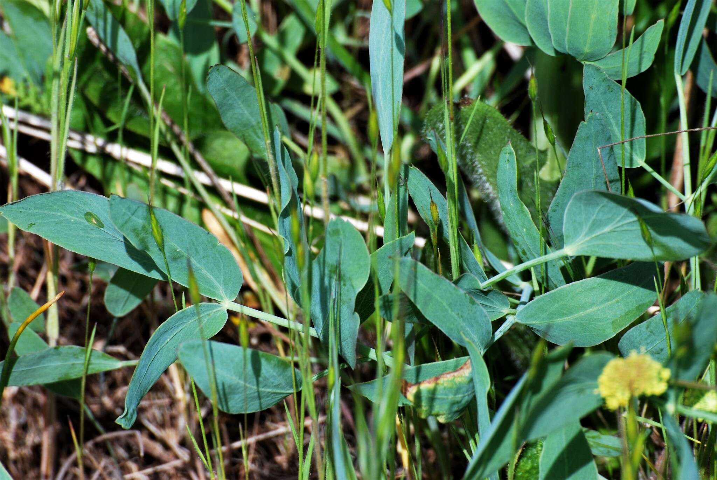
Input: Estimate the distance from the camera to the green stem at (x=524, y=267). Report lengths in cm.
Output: about 22.6 cm
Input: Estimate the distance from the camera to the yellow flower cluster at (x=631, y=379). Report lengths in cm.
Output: about 19.0 cm
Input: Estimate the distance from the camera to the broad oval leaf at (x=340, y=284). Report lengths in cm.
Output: about 22.0 cm
